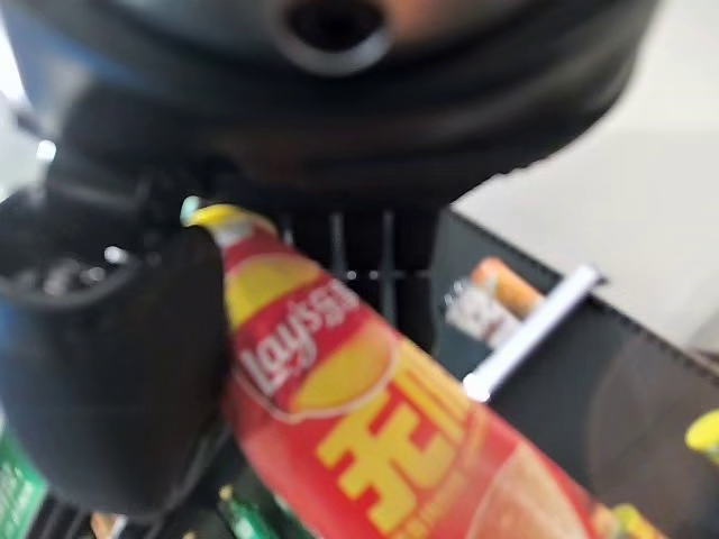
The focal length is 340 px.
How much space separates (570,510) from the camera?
0.08 m

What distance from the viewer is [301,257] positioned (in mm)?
86

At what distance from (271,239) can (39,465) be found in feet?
0.20

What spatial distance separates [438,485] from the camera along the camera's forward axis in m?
0.07

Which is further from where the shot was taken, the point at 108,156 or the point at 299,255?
the point at 299,255

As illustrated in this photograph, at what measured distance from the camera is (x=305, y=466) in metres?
0.07

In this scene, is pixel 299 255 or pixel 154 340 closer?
pixel 154 340

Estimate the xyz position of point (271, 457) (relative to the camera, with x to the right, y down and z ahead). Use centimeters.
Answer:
(-1.8, 3.6, 7.0)

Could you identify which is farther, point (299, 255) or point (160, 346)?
point (299, 255)

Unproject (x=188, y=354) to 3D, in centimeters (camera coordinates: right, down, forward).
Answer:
(-3.1, 1.4, 6.3)

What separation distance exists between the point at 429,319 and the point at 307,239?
5.3 cm

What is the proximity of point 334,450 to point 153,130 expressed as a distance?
0.07 meters

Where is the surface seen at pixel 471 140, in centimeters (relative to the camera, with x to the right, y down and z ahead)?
(1.9, -2.3, 5.6)

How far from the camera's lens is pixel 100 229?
0.06 m

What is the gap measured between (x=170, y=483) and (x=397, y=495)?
0.146 feet

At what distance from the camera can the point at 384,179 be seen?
0.204 ft

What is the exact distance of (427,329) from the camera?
125 mm

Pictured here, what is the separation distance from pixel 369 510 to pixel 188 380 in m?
0.04

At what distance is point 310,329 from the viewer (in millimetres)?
75

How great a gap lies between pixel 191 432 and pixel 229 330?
0.83 inches

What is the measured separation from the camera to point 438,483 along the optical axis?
70 millimetres
